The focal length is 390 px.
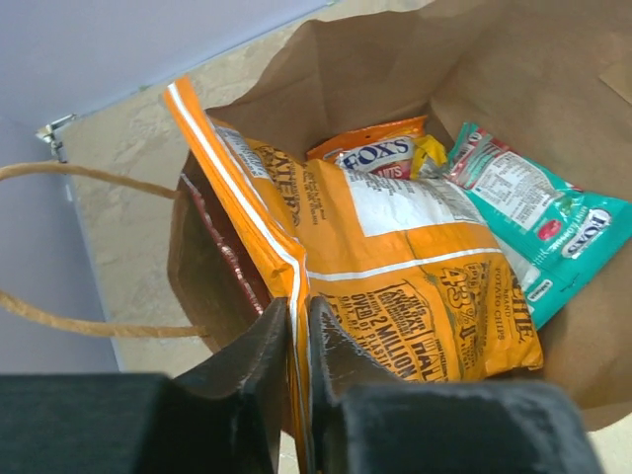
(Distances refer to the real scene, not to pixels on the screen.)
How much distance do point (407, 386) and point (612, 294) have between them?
29.5cm

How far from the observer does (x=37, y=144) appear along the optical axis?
517 millimetres

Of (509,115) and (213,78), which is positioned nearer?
(509,115)

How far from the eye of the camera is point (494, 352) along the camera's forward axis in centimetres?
25.2

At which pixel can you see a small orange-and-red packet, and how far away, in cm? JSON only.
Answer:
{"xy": [380, 152], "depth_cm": 39.9}

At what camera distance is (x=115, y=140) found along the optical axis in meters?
0.498

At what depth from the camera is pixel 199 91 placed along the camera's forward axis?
19.57 inches

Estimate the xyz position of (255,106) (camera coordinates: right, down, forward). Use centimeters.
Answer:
(-4.1, -8.3, 23.7)

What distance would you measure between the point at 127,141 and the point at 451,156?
1.311 ft

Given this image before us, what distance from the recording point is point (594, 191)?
0.290 meters

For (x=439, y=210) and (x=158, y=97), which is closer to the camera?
(x=439, y=210)

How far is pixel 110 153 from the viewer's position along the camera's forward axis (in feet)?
1.623

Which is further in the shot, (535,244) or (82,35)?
(82,35)

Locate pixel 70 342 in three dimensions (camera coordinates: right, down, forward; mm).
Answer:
(-281, 114, 426)

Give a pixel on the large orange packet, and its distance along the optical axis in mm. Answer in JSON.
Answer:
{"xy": [394, 287], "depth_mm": 214}

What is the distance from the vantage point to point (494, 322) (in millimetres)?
259

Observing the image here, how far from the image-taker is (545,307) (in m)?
0.305

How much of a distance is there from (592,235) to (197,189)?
280 millimetres

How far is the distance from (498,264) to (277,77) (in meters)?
0.195
